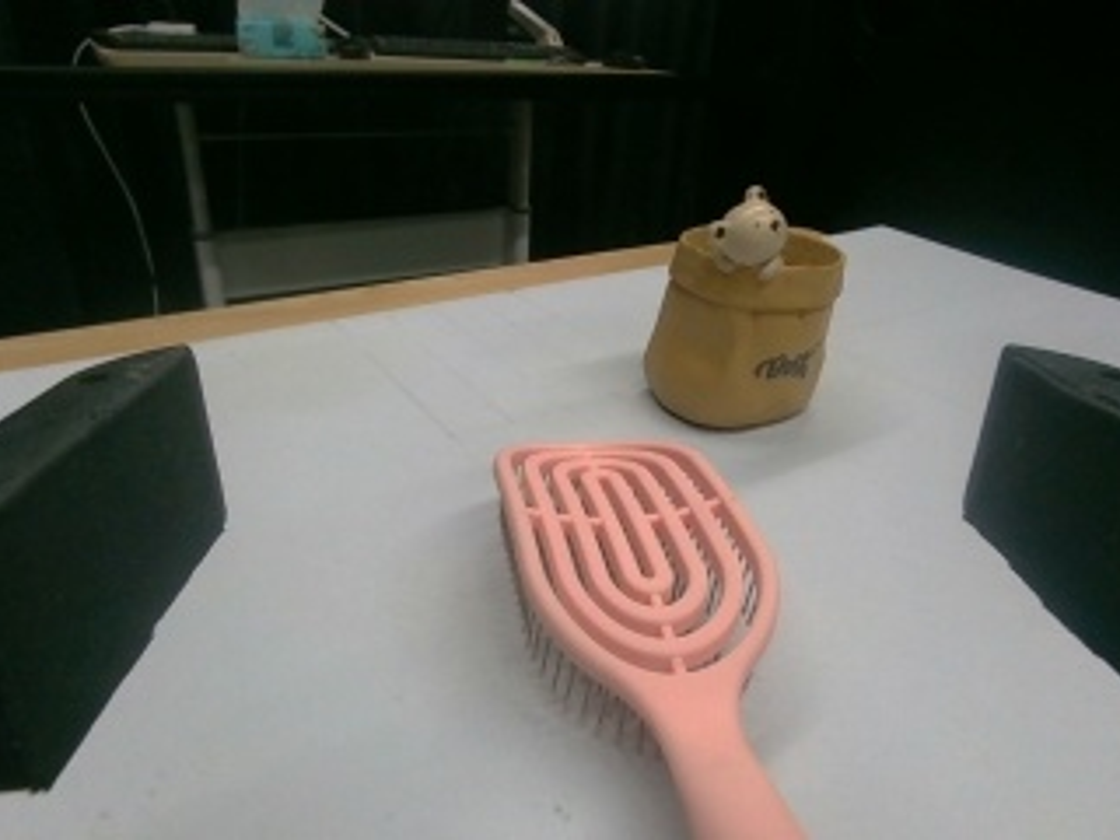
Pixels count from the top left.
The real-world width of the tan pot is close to 7.6 cm.
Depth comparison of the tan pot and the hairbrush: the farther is the tan pot.
